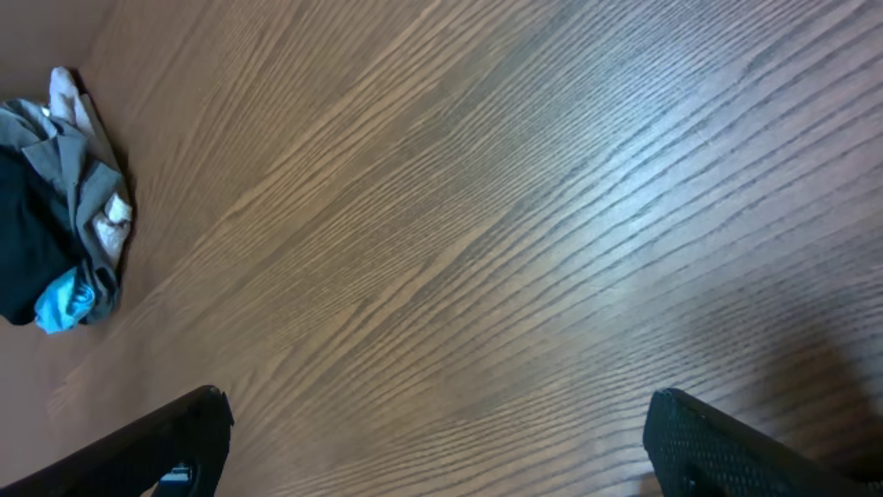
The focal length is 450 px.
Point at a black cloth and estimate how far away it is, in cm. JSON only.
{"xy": [42, 253], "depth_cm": 54.0}
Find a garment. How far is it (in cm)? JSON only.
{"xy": [62, 305], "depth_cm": 57.7}
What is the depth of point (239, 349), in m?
0.488
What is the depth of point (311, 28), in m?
0.401
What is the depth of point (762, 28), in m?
0.227
